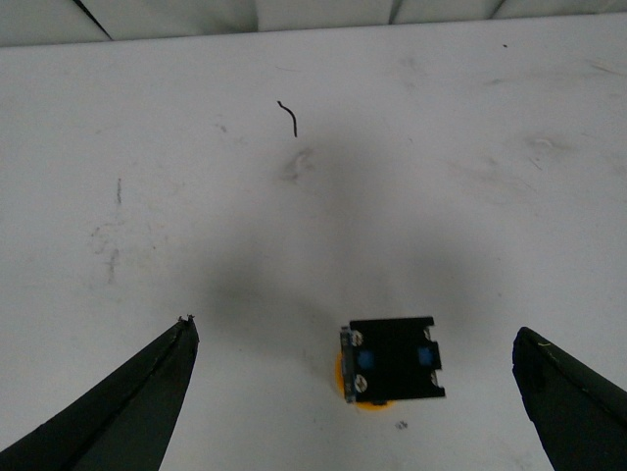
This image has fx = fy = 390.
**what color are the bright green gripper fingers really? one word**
black

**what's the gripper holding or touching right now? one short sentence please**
it isn't holding anything, the jaws are open.

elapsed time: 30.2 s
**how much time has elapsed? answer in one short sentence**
30.2 seconds have elapsed.

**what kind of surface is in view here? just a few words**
a scuffed white tabletop

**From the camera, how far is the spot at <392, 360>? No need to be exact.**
Around 0.14m.

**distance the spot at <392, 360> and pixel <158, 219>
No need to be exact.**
About 0.18m.

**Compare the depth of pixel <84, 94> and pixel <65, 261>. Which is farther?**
The farther one is pixel <84, 94>.

